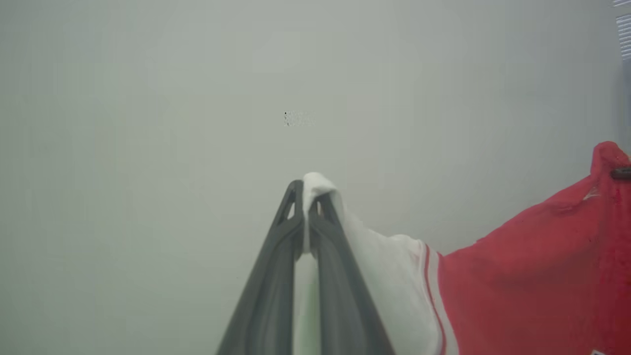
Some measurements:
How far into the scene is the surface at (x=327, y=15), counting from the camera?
roughly 52cm
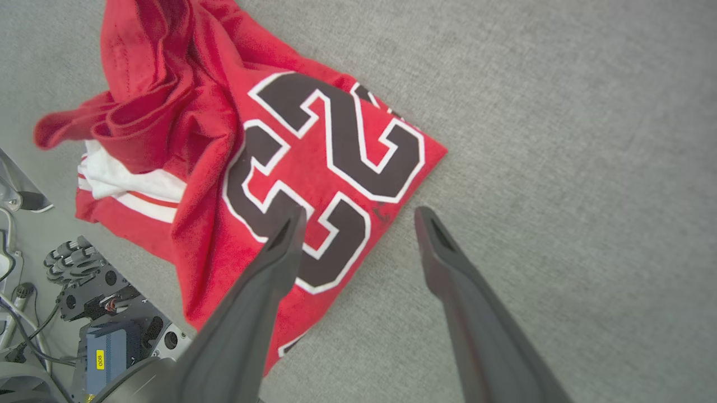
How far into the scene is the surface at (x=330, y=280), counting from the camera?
roughly 12cm
